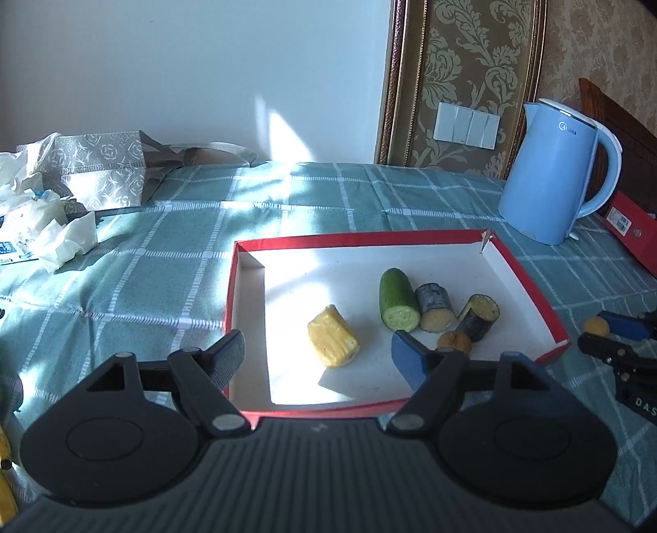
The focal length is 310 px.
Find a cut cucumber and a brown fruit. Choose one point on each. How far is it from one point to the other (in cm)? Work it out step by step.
Cut cucumber: at (398, 304), depth ≈ 25.1 cm
Brown fruit: at (450, 339), depth ≈ 23.2 cm
Difference in the image plane ≈ 5.2 cm
Depth difference = 25.1 − 23.2 = 1.9 cm
Straight-line distance = √(difference in the image plane² + depth difference²) = √(5.2² + 1.9²) = 5.5 cm
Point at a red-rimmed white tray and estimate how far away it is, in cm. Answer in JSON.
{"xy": [283, 280], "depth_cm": 31.1}
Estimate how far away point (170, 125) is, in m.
0.623
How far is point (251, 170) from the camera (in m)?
0.525
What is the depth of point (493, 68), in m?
0.511
